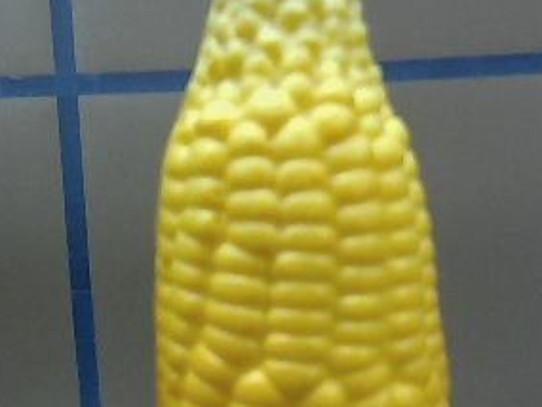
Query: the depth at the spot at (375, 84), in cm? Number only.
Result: 11.9
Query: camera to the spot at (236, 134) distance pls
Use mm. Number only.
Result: 113
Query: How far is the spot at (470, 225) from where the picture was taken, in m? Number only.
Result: 0.418
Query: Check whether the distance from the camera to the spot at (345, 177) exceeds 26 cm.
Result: No.
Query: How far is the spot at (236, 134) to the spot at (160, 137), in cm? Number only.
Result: 30.1
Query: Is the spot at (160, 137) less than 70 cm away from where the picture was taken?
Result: Yes.
